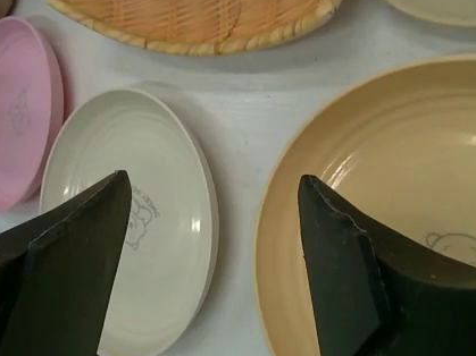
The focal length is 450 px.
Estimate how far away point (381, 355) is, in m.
0.07
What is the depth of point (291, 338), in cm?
23.9
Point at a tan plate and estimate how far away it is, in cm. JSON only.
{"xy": [465, 151], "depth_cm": 20.9}
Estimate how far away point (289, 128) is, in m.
0.27
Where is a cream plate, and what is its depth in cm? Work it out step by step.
Pixel: (126, 129)
Edge pixels: (89, 101), (182, 332)
Apparent size = √((182 − 89)² + (332 − 101)²) = 249 px
Actual size ≈ 18.9 cm
Distance from the camera = focal length × actual size / apparent size = 450 × 18.9 / 249 = 34.2 cm
